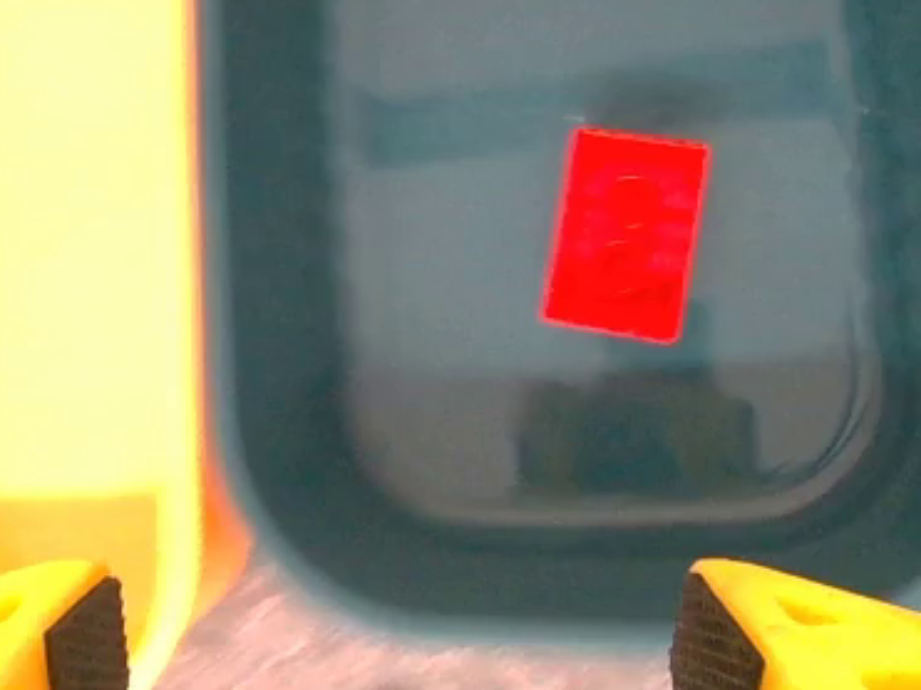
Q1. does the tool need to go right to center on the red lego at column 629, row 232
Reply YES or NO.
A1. YES.

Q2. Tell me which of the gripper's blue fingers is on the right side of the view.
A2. The gripper's fingers are yellow with dark ridged pads, not blue, and one of them is at the lower right.

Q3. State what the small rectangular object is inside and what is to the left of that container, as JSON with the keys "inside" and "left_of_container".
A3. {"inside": "dark teal tub", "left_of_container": "yellow container"}

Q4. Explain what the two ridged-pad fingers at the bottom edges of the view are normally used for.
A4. They are normally used for gripping and picking up objects.

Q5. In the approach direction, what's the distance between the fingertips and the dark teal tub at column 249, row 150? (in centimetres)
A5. 14.9

